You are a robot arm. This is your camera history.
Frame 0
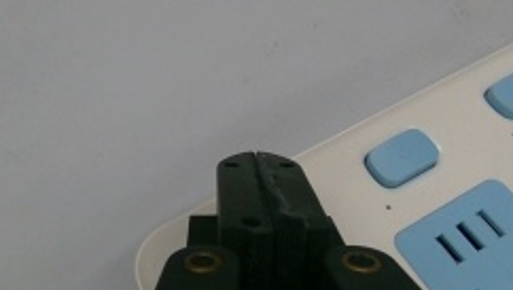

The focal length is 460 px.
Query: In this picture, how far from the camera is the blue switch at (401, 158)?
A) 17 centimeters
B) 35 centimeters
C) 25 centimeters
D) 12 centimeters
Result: D
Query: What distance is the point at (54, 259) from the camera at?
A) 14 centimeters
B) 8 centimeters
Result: A
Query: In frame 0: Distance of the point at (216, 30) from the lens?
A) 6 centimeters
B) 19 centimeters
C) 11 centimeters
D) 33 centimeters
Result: B
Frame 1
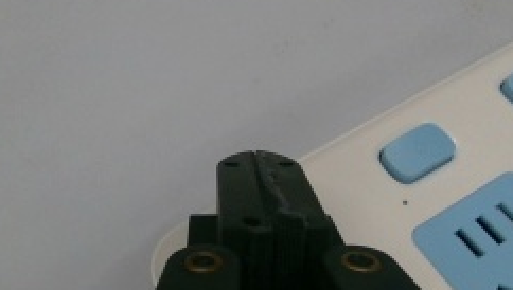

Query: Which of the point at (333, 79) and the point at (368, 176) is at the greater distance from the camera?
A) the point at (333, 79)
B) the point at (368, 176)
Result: A
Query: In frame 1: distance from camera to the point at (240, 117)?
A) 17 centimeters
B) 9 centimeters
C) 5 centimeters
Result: A
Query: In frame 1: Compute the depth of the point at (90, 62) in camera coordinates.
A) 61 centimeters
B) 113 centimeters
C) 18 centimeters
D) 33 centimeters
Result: C
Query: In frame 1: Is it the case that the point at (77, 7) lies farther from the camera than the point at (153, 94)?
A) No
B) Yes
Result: B
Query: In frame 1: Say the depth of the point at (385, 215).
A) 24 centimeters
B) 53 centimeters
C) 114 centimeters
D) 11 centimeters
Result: D
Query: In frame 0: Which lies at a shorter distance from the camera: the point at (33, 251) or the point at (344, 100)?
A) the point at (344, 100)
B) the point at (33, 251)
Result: B
